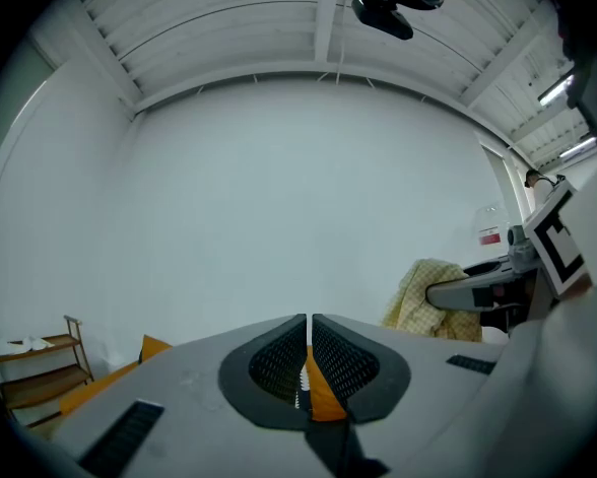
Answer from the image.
Report the depth value at point <287, 176>. [cm] Answer: roughly 80.9 cm
Give the depth of point <349, 139> relative to the camera. [cm] Answer: roughly 87.3 cm
dist point <255, 144> to the cloth at <421, 302>? [cm] Answer: roughly 104.8 cm
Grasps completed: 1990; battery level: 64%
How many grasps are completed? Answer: 1990 grasps are completed.
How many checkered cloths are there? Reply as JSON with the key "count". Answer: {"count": 1}
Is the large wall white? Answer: Yes, the large wall is white.
Estimate the distance from the camera to the cloth at <421, 302>. [cm] Answer: roughly 17.1 cm
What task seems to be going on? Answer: The gripper seems to be handling a piece of orange material.
